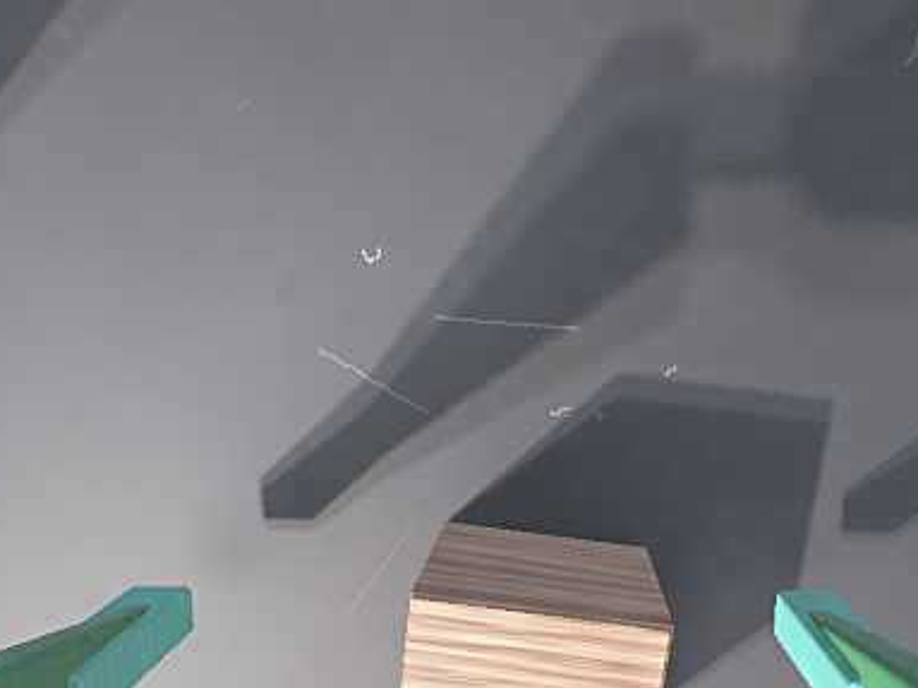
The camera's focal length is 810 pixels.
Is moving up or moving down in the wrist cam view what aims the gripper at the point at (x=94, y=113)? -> up
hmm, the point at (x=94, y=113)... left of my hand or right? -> left
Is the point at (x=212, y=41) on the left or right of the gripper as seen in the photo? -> left
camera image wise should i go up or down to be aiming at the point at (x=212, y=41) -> up
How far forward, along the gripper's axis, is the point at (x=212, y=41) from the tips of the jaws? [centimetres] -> 2.0
